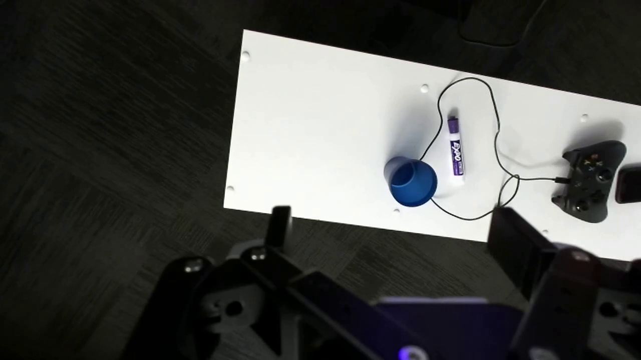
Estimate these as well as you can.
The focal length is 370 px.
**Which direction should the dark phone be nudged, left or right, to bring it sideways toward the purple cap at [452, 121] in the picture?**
left

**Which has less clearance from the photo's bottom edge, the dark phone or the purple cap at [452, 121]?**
the dark phone

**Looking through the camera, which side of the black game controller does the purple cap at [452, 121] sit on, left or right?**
left

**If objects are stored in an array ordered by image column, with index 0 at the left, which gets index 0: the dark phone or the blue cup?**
the blue cup

